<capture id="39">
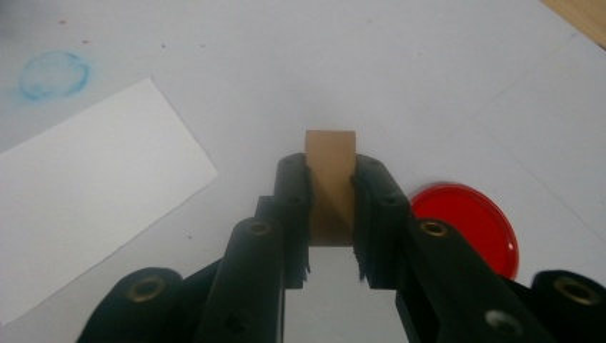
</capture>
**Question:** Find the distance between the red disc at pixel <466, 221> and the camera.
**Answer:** approx. 0.200 meters

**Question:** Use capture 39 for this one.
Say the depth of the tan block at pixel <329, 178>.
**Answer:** approx. 0.101 meters

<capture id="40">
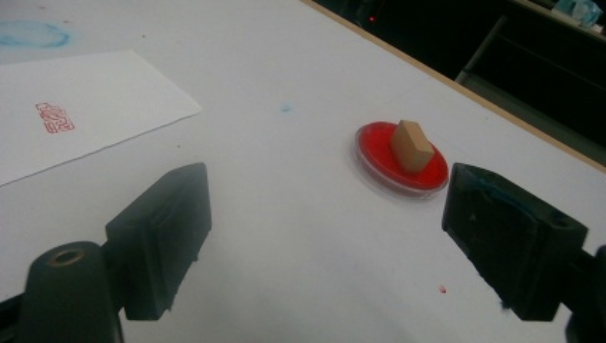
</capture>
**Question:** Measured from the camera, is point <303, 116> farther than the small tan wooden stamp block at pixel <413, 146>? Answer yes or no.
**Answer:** yes

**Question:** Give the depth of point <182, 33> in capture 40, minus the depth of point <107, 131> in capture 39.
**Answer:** 0.097 meters

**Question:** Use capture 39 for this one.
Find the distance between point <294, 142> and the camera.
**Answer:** approx. 0.225 meters

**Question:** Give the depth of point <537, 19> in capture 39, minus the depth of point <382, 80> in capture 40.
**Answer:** -0.094 meters

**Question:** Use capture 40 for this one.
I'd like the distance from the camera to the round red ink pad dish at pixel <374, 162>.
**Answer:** approx. 0.228 meters

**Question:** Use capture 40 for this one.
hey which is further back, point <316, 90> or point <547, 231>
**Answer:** point <316, 90>

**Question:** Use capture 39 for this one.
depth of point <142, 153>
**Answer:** approx. 0.215 meters

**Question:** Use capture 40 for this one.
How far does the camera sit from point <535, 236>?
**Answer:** approx. 0.066 meters

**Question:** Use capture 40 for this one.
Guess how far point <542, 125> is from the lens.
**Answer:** approx. 1.460 meters

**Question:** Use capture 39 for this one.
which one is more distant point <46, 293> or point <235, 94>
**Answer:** point <235, 94>

